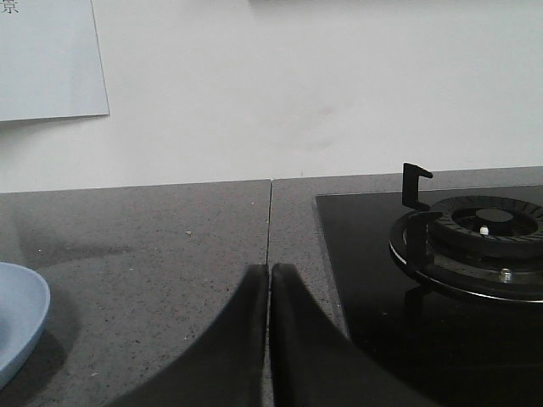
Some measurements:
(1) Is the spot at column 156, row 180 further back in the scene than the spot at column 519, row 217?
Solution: yes
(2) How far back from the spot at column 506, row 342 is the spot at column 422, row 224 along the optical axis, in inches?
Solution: 3.4 in
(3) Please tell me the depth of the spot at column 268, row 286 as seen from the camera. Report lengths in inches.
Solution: 4.1 in
